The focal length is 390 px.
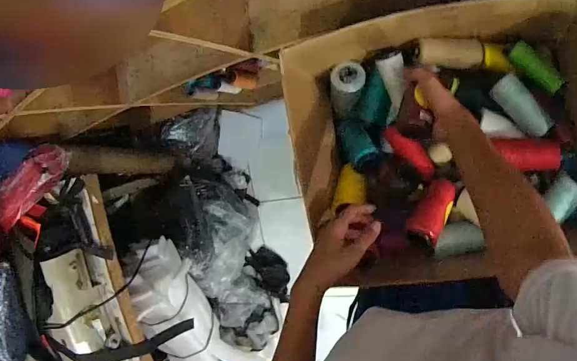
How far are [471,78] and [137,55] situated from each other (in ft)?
2.274

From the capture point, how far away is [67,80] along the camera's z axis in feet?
2.718

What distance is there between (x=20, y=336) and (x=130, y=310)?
0.337 m

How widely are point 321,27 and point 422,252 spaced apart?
430 millimetres

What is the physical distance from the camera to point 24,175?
0.836m

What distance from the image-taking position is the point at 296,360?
0.419 metres

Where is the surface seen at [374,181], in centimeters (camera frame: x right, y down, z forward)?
(15.0, 0.2, 66.7)

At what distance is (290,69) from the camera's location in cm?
54.7

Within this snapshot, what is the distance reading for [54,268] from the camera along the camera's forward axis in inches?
32.84

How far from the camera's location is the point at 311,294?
451 millimetres

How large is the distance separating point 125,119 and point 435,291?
1.117 metres

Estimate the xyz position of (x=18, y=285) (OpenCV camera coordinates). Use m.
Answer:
(-0.711, 0.233, 0.785)

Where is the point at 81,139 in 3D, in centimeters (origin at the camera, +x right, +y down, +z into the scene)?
(-71.9, -15.5, 118.7)

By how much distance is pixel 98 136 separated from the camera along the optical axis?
1.213 metres

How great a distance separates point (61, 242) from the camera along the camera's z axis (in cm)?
85.1

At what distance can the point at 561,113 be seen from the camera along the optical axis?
0.480 meters
